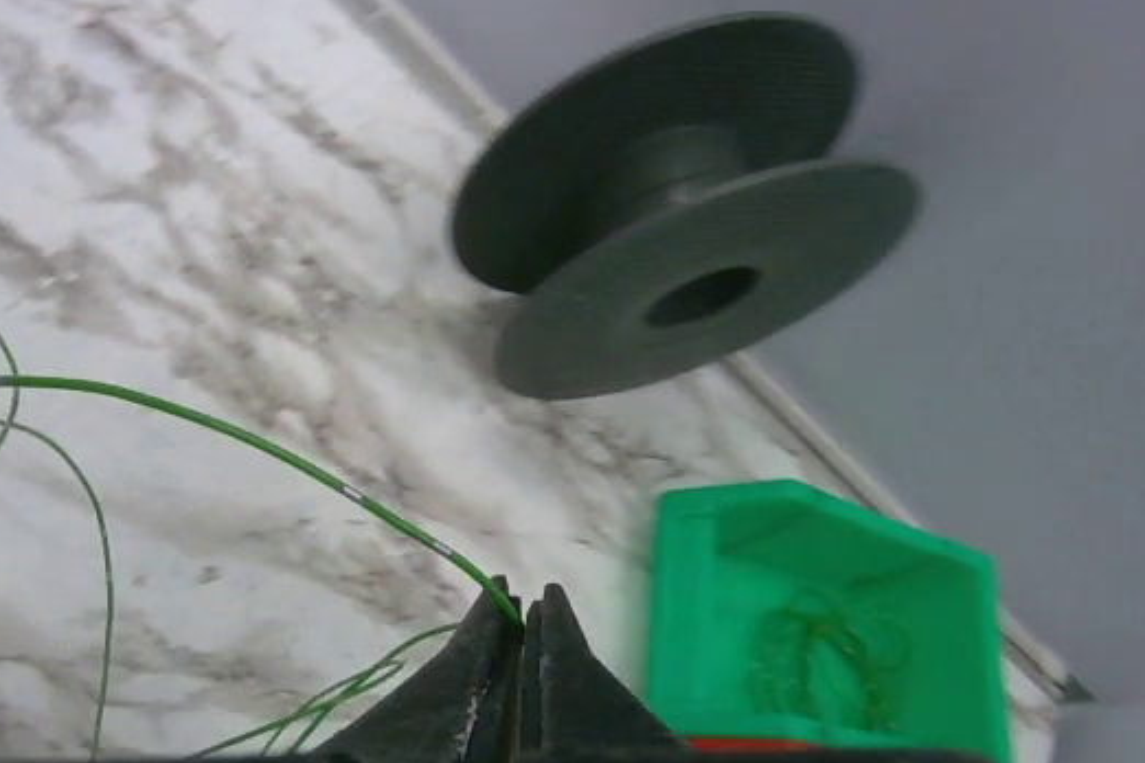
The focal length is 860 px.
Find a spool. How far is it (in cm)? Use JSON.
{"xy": [665, 220], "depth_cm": 29.8}
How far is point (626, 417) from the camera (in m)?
0.478
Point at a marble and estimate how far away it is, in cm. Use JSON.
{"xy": [154, 161], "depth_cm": 39.3}
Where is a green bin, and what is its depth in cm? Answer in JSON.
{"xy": [812, 621], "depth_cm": 48.6}
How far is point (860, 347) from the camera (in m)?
0.513
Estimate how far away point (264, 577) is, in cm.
35.5
